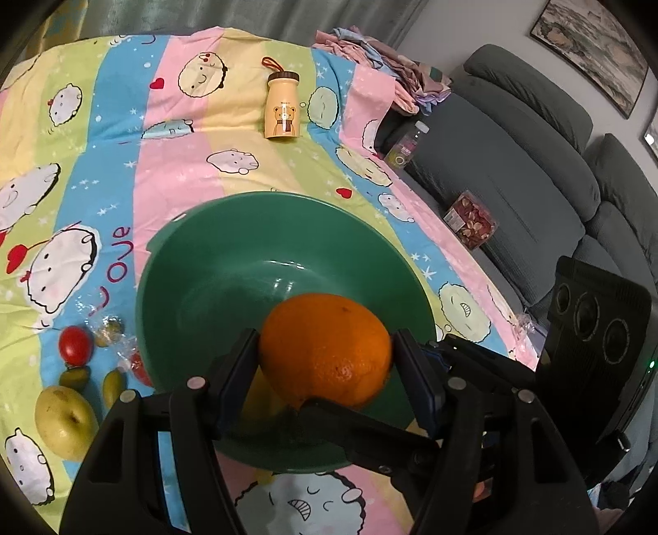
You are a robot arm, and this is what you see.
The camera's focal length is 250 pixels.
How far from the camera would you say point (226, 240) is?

About 20.0 cm from the camera.

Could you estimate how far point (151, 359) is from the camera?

About 9.8 cm from the camera.

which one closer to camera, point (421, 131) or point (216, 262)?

The nearer one is point (216, 262).

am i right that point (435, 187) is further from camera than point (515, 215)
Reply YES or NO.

YES

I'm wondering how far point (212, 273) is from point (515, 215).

The distance is about 70.1 cm.

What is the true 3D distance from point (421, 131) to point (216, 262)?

Approximately 63.6 cm.

